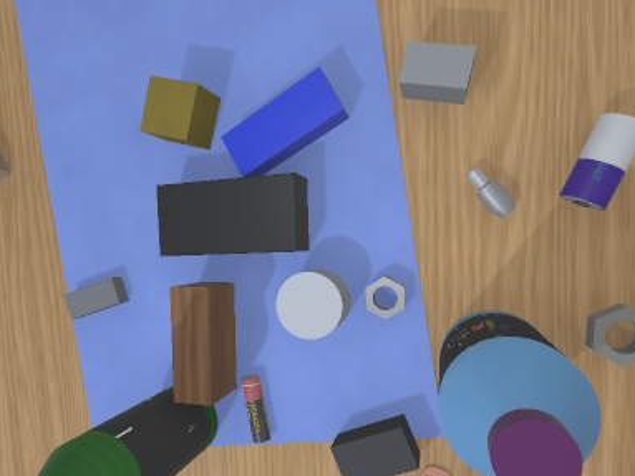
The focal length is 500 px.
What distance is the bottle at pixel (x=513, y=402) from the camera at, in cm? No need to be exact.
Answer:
21 cm
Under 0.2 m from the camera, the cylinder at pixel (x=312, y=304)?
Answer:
no
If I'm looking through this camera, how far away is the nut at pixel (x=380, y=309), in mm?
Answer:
350 mm
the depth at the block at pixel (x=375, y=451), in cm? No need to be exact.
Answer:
33 cm
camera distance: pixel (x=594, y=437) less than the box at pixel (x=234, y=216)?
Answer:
yes
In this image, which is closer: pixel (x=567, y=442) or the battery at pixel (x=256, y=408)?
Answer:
pixel (x=567, y=442)
